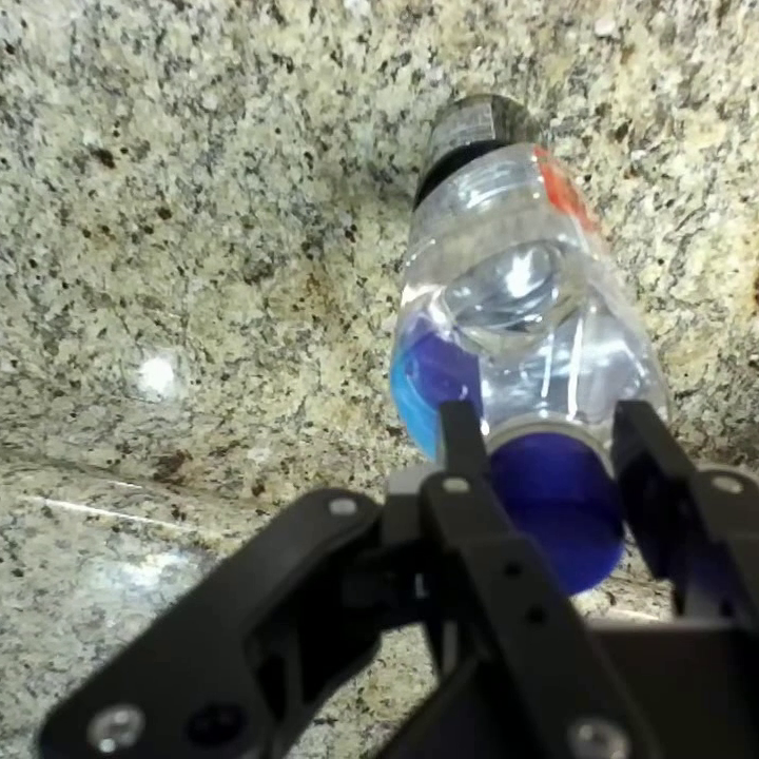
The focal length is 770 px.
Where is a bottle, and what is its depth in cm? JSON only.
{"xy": [522, 275], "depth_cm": 19.7}
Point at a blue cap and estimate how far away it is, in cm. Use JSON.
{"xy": [560, 506], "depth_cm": 15.1}
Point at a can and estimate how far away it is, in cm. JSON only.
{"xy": [474, 121], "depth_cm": 34.0}
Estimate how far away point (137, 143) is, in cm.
42.2
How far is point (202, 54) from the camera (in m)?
0.397
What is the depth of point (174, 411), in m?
0.505
